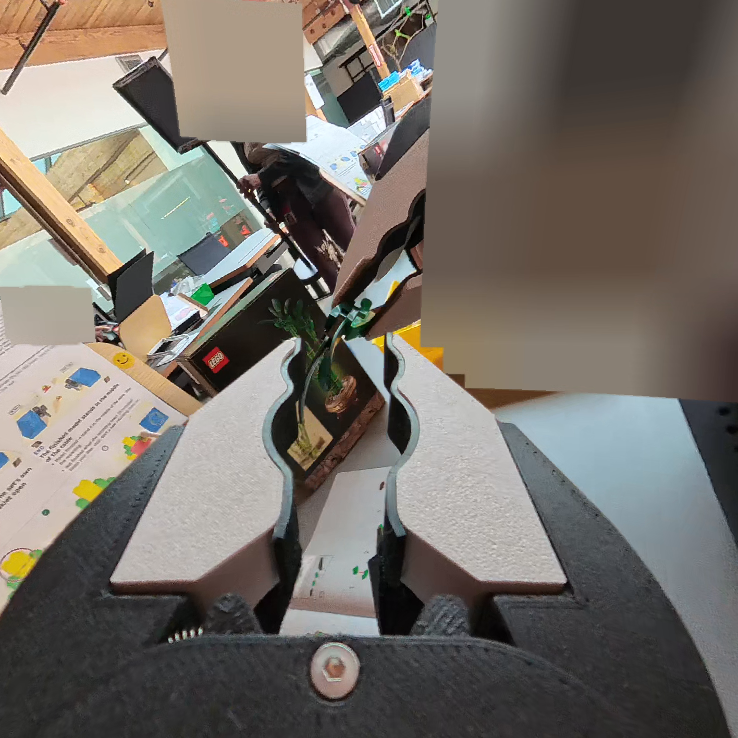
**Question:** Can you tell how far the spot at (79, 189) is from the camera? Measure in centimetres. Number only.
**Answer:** 434.3

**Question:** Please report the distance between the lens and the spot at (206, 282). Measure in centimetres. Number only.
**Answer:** 282.8

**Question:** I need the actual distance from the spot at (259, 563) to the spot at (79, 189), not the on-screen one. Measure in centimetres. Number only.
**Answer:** 562.0

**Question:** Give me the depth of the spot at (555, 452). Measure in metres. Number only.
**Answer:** 0.454

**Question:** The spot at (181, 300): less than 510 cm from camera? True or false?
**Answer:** True

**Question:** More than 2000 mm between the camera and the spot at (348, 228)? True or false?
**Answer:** True

